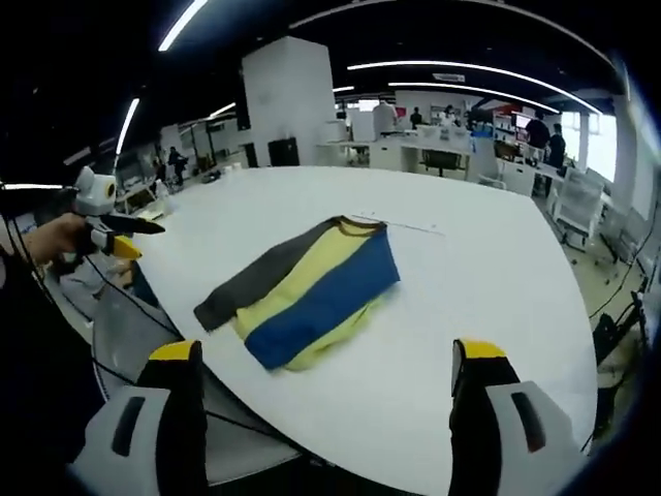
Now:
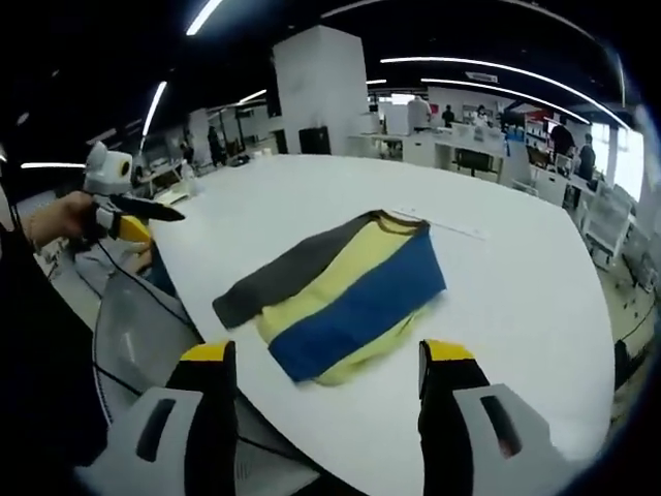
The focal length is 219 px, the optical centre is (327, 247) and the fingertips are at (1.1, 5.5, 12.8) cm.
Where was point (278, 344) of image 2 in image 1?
[252, 339]
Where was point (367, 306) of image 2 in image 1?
[328, 301]
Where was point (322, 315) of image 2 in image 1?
[289, 312]
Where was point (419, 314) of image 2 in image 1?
[375, 305]
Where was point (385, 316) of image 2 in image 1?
[343, 309]
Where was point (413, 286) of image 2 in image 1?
[369, 281]
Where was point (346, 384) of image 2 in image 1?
[312, 369]
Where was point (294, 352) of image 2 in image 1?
[266, 345]
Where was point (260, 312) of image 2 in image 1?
[235, 314]
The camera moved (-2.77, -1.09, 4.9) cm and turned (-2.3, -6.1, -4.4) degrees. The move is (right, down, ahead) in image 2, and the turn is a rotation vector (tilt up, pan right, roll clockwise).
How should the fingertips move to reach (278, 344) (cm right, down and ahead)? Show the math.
Match in image 1: (252, 339)
Lens distortion: too large to triangulate
Depth by eye ≈ 29.3 cm
Right of the camera ≈ -7.0 cm
Down from the camera ≈ 14.1 cm
Offset = (right, down, depth) - fingertips = (-7.0, 14.1, 29.3) - (1.1, 5.5, 12.8) = (-8.1, 8.6, 16.5) cm
Is that point where the fingertips would close? no
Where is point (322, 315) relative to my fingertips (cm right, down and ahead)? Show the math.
Match in image 1: (289, 312)
Lens distortion: small
Without the rotation = (289, 312) rotated by (2.3, 6.1, 4.4) degrees = (309, 300)
Shift in y = 300 - 315 = -15 px
Pixels from centre = 300 - 247 = 53 px
Depth = (focal length * move down - pixels from centre * move ahead) / shift = (219 * (-1.09) - 53 * 4.9) / (-15) = (-238.71 - 259.7) / (-15) = -498.41 / (-15) = 33.2 cm
Right of the camera ≈ -0.7 cm
Down from the camera ≈ 10.6 cm
Offset = (right, down, depth) - fingertips = (-0.7, 10.6, 33.2) - (1.1, 5.5, 12.8) = (-1.8, 5.1, 20.4) cm
Is that point where the fingertips would close? no
